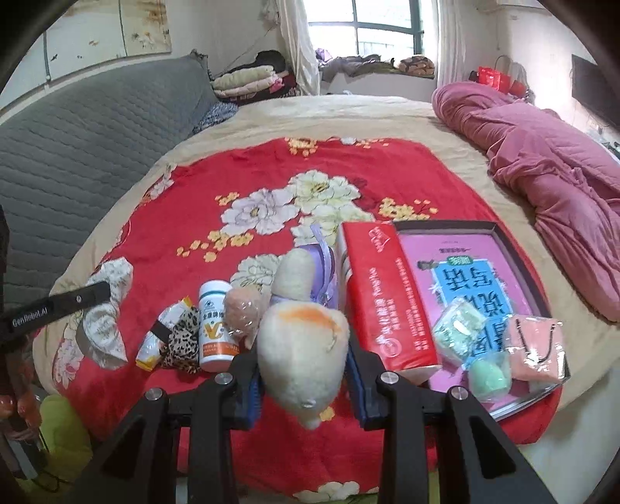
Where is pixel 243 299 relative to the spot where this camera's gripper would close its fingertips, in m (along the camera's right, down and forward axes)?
(-0.068, -0.006, 0.112)

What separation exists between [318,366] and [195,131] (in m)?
1.491

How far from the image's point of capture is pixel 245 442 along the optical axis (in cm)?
18.7

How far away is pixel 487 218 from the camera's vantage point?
373mm

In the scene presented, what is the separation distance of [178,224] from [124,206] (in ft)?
1.212

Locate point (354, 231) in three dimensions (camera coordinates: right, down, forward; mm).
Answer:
(52, -44, 259)

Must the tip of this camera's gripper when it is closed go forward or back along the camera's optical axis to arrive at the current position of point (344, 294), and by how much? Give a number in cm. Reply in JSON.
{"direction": "forward", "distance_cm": 9.8}

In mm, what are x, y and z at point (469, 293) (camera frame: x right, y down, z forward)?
(227, 31, 279)

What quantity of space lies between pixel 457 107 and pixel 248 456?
3.976 ft

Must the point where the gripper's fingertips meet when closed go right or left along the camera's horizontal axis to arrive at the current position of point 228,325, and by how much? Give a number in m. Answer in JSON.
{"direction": "left", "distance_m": 0.089}

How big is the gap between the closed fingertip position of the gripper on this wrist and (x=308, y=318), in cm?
5.1

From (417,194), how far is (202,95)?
1605 millimetres

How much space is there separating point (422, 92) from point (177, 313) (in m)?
3.300

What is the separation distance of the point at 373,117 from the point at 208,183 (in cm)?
82.2

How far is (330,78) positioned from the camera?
2071 millimetres

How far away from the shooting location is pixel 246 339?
25.8 centimetres

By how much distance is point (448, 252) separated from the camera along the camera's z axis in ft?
1.082

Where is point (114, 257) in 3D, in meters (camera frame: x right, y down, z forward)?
(-0.440, -0.031, 0.409)

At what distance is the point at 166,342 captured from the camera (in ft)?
0.833

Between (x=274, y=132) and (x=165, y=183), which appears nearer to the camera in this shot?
(x=165, y=183)

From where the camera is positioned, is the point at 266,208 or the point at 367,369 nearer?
the point at 367,369

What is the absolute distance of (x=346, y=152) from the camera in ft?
1.900

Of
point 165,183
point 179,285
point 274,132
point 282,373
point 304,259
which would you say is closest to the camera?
point 282,373

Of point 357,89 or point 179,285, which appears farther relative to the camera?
point 357,89

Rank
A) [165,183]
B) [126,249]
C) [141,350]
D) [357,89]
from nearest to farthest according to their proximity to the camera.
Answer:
[141,350] → [126,249] → [165,183] → [357,89]

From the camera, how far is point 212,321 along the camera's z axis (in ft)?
0.831

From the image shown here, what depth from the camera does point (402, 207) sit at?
1.386ft
